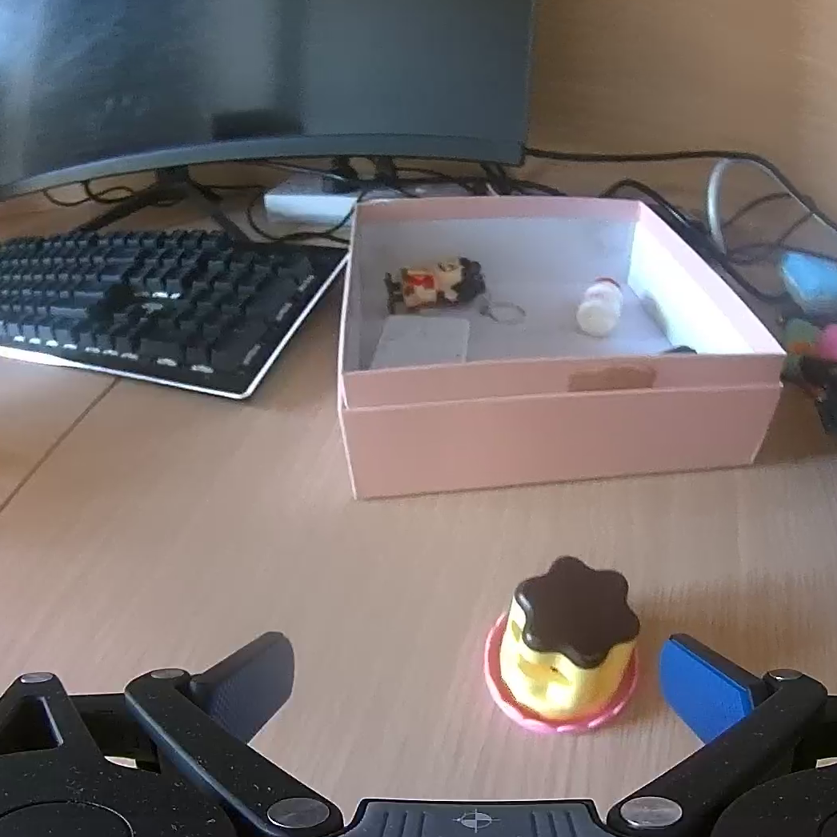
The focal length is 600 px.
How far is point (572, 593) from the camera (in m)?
0.18
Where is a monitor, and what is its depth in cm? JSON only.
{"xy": [216, 70], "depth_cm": 33.1}
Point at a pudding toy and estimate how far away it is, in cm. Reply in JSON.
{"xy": [565, 646], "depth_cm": 16.9}
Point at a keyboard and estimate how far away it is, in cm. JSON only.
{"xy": [127, 302], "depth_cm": 32.8}
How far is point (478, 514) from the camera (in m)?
0.26
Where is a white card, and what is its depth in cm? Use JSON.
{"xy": [424, 341], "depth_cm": 31.6}
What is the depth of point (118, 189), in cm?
48.6
